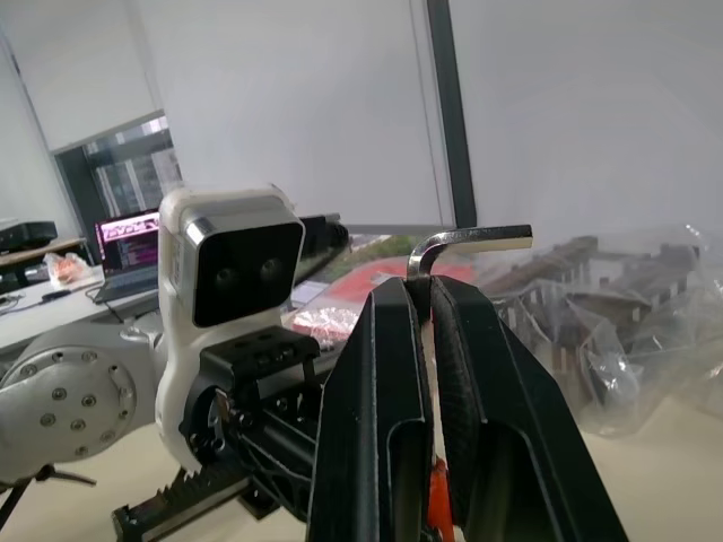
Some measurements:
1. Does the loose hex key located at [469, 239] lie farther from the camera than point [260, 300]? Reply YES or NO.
NO
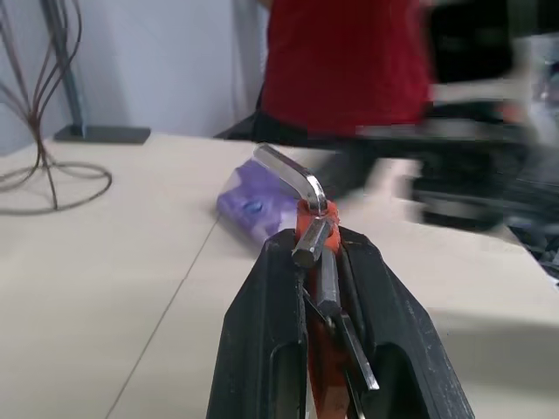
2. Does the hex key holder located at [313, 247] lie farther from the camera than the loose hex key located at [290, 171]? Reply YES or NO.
NO
